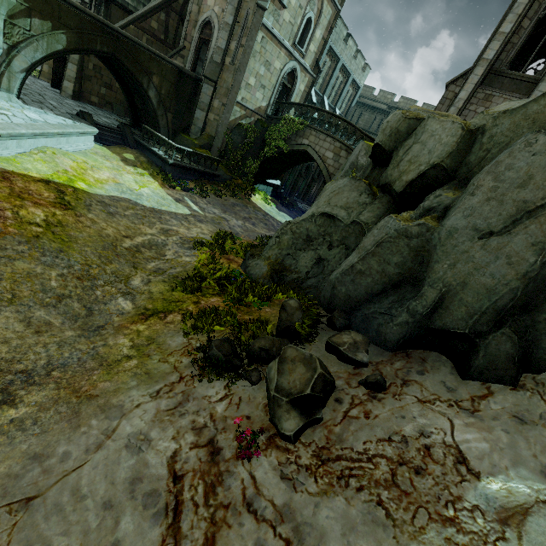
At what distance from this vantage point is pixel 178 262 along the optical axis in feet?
31.2

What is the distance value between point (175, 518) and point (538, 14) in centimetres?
2548

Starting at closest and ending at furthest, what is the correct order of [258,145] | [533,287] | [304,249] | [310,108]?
1. [533,287]
2. [304,249]
3. [310,108]
4. [258,145]

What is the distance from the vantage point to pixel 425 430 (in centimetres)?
376

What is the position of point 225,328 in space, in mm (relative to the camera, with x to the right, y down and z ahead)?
(-1068, 1242, 6160)

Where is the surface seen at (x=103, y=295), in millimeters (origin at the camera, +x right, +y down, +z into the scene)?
(-4313, 576, 6953)

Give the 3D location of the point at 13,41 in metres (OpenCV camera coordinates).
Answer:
(-11.42, -10.18, 12.00)

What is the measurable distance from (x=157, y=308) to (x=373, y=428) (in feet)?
17.9

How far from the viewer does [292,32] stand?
1919cm

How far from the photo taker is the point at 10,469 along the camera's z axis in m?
3.34

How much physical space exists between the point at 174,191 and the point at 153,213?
3.92 meters

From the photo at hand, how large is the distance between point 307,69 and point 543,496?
26.3 m

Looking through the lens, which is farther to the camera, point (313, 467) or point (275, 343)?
point (275, 343)

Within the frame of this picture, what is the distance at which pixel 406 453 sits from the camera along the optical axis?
11.6 ft

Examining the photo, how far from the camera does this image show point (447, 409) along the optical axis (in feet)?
12.9

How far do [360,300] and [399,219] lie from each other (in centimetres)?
186

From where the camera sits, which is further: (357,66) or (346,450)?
(357,66)

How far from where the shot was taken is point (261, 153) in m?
21.8

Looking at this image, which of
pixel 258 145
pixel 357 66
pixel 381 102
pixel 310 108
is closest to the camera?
pixel 310 108

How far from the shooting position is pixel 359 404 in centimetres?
420

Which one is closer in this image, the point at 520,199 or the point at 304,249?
the point at 520,199

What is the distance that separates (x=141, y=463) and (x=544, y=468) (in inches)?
195

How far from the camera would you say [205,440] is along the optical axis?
385cm
